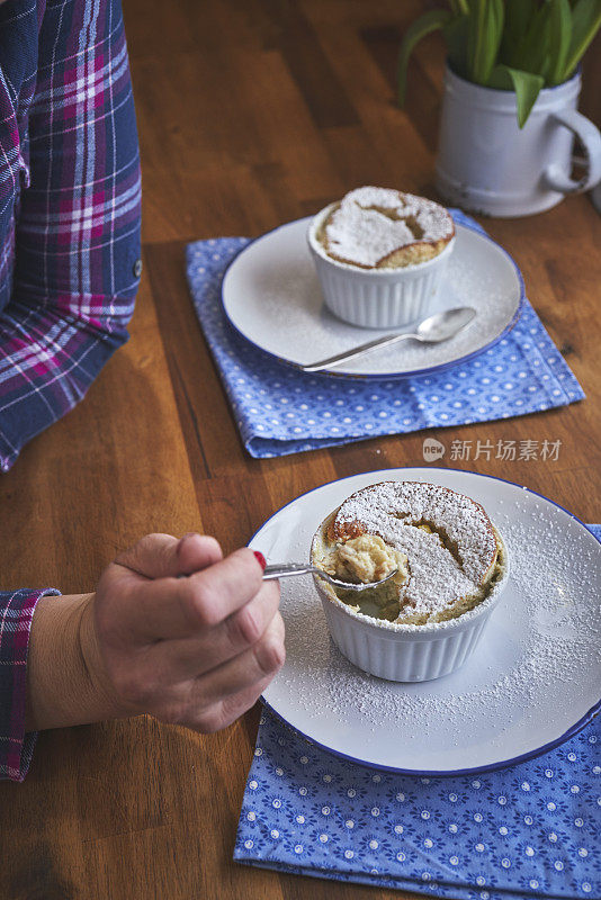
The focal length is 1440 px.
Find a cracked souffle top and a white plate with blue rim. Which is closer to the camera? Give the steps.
Cracked souffle top: at (418, 549), depth ≈ 68.6 cm
White plate with blue rim: at (316, 332), depth ≈ 91.3 cm
Comparison: 68.6 < 91.3
Answer: cracked souffle top
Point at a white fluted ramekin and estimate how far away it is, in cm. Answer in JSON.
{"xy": [407, 640], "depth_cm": 65.6}
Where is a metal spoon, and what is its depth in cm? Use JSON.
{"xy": [422, 333], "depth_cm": 89.3}
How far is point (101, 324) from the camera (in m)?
0.86
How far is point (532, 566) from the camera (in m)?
0.72
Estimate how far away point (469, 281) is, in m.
0.94
